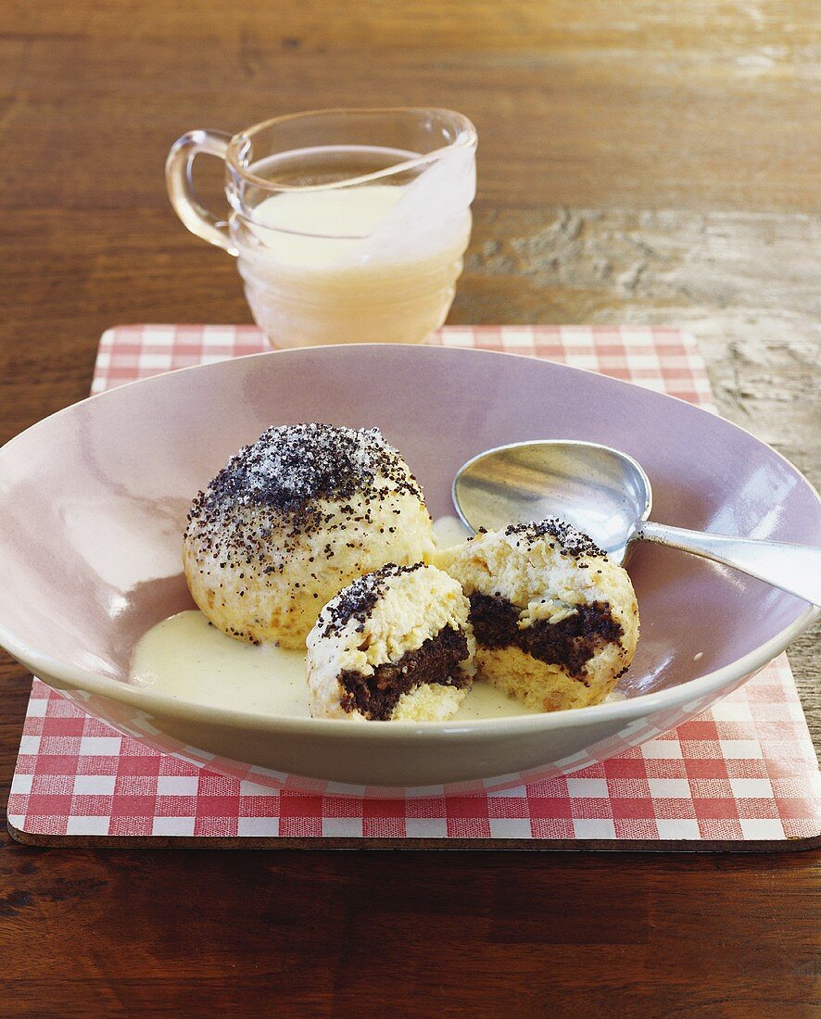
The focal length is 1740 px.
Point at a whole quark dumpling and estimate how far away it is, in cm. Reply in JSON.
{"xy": [299, 528], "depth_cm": 51.1}
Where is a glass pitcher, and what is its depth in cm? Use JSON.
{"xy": [340, 220], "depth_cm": 64.0}
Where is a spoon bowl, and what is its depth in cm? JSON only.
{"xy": [557, 490], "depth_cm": 54.7}
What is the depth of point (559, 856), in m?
0.461
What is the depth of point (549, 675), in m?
0.486
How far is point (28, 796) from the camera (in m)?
0.473
